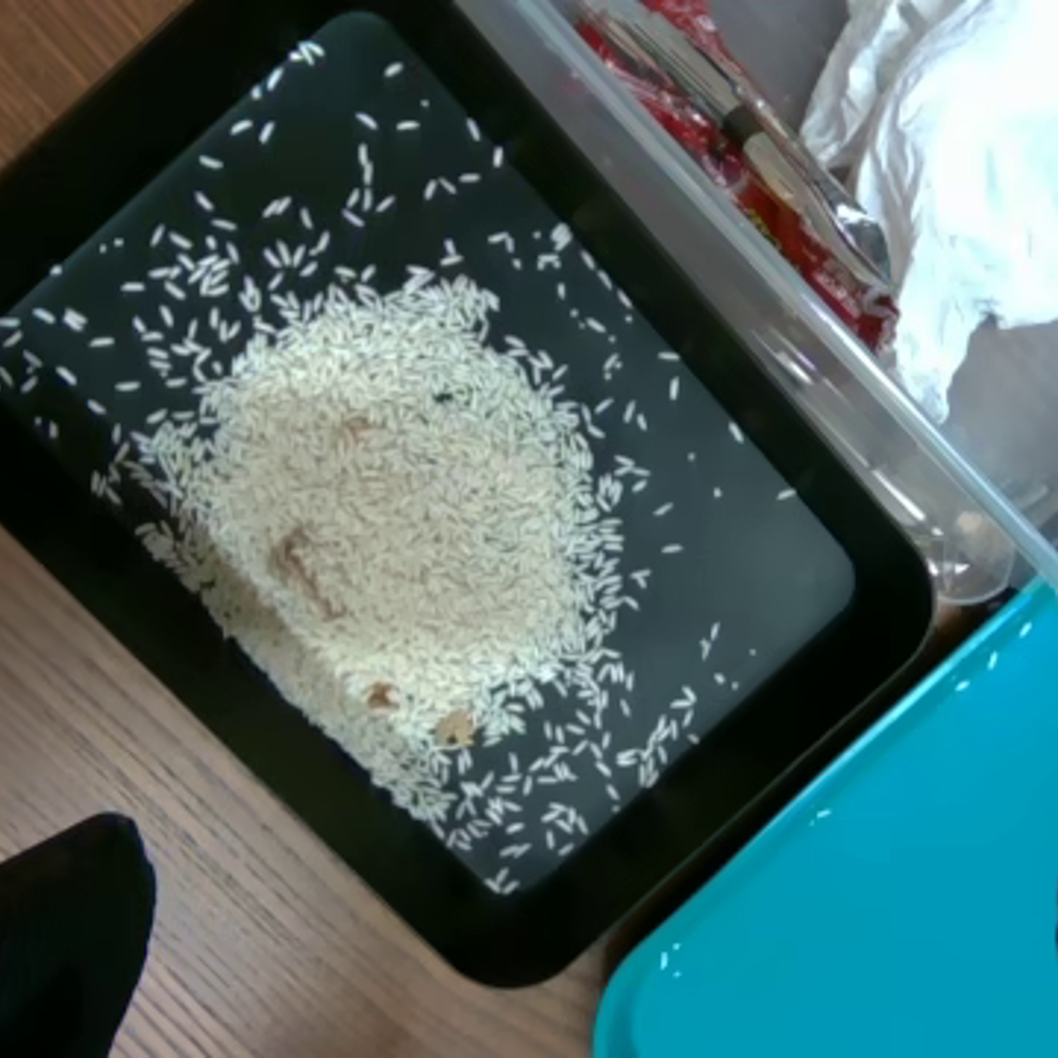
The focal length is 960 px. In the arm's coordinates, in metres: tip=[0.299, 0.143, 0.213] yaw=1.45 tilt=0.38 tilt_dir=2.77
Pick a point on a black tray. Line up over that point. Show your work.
Black tray: at (51, 204)
Spot straight below the gripper: (540, 578)
Offset right in the image ≈ -0.140 m
Offset up in the image ≈ 0.111 m
Image right, in the arm's axes = (cos(yaw), sin(yaw)) = (cos(1.45), sin(1.45)) = (0.121, 0.993)
Image up, in the arm's axes = (-sin(yaw), cos(yaw)) = (-0.993, 0.121)
Move = offset right * image right + offset up * image up = -0.140 * (0.121, 0.993) + 0.111 * (-0.993, 0.121) = (-0.127, -0.126) m
Target = tip + move = (0.299, 0.143) + (-0.127, -0.126) = (0.172, 0.017) m
Distance to move = sqrt((-0.127)^2 + (-0.126)^2) = 0.179 m
Lined up before the move (within 0.02 m)? 0.179 >= 0.02, so no
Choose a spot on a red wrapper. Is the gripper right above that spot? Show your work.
Red wrapper: at (865, 310)
Spot straight below the gripper: (540, 578)
Offset right in the image ≈ 0.092 m
Offset up in the image ≈ 0.083 m
Image right, in the arm's axes = (cos(yaw), sin(yaw)) = (cos(1.45), sin(1.45)) = (0.121, 0.993)
Image up, in the arm's axes = (-sin(yaw), cos(yaw)) = (-0.993, 0.121)
Move = offset right * image right + offset up * image up = 0.092 * (0.121, 0.993) + 0.083 * (-0.993, 0.121) = (-0.071, 0.101) m
Target = tip + move = (0.299, 0.143) + (-0.071, 0.101) = (0.228, 0.244) m
Distance to move = sqrt((-0.071)^2 + 0.101^2) = 0.123 m
Lined up (within 0.02 m)? 0.123 >= 0.02, so no
